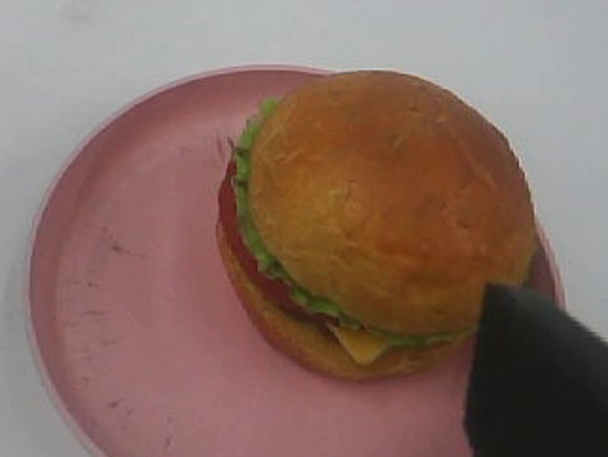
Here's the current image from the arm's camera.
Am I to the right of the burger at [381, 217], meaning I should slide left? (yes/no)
no

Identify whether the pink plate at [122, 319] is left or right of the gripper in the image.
left

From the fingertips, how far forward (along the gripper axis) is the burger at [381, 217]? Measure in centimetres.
17.4 cm

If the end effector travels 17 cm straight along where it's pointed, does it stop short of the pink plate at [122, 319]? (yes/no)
yes

